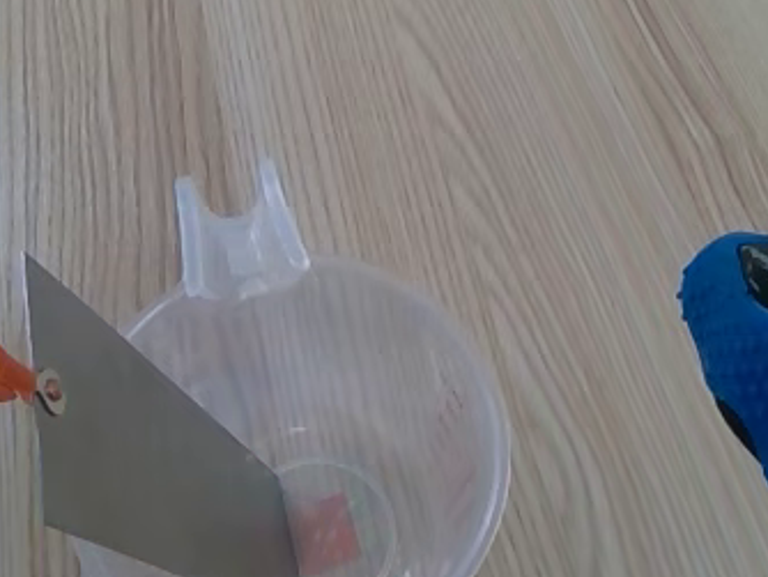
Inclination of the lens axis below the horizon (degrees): 64 deg
